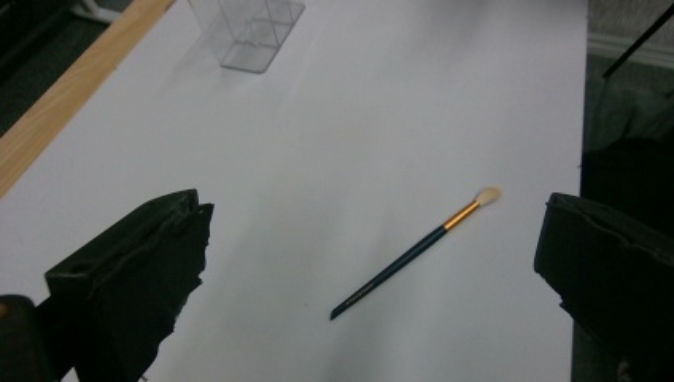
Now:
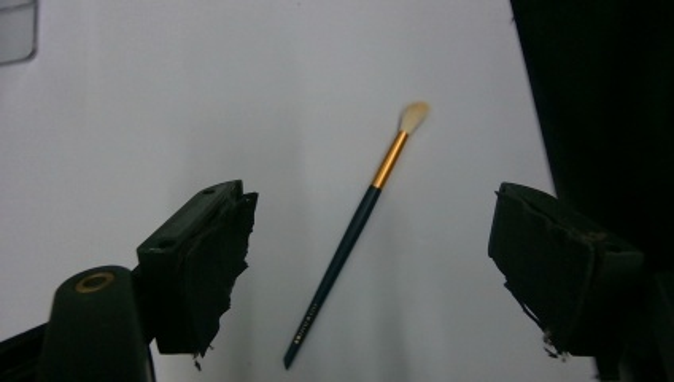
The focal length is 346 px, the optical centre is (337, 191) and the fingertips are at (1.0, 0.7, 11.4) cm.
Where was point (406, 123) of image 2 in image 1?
[481, 197]
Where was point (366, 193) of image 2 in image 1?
[435, 230]
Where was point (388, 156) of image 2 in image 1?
[460, 213]
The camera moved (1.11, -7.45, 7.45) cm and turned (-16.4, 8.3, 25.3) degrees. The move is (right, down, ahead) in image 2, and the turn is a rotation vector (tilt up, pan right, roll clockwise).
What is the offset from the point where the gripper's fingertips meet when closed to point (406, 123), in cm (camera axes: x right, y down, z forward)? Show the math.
Same point in image 1: (481, 197)
Lens distortion: small
Without the rotation = (481, 197) rotated by (16.4, -8.3, -25.3) degrees = (400, 48)
Parallax in y = 48 - 123 = -75 px
Pixels from centre = 48 - 191 = -143 px
Depth = (focal length * move down - pixels from centre * move ahead) / parallax = (346 * (-7.45) - (-143) * 7.45) / (-75) = (-2577.7 - (-1065.35)) / (-75) = -1512.35 / (-75) = 20.2 cm
Right of the camera = (x - centre x) * depth / focal length = (406 - 337) * 20.2 / 346 = 4.0 cm
Down from the camera = (y - centre y) * depth / focal length = (123 - 191) * 20.2 / 346 = -4.0 cm
From the fingertips = (right, down, depth) - fingertips = (4.0, -4.0, 20.2) - (1.0, 0.7, 11.4) = (3.0, -4.7, 8.8) cm
Would closing now pinch that exact spot? no
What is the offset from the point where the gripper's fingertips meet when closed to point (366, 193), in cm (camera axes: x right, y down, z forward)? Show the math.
Same point in image 1: (435, 230)
Lens distortion: small
Without the rotation = (435, 230) rotated by (16.4, -8.3, -25.3) degrees = (371, 99)
Parallax in y = 99 - 193 = -94 px
Pixels from centre = 99 - 191 = -92 px
Depth = (focal length * move down - pixels from centre * move ahead) / parallax = (346 * (-7.45) - (-92) * 7.45) / (-94) = (-2577.7 - (-685.4)) / (-94) = -1892.3 / (-94) = 20.1 cm
Right of the camera = (x - centre x) * depth / focal length = (366 - 337) * 20.1 / 346 = 1.7 cm
Down from the camera = (y - centre y) * depth / focal length = (193 - 191) * 20.1 / 346 = 0.1 cm
From the fingertips = (right, down, depth) - fingertips = (1.7, 0.1, 20.1) - (1.0, 0.7, 11.4) = (0.7, -0.6, 8.7) cm
Would closing now pinch that exact spot? no
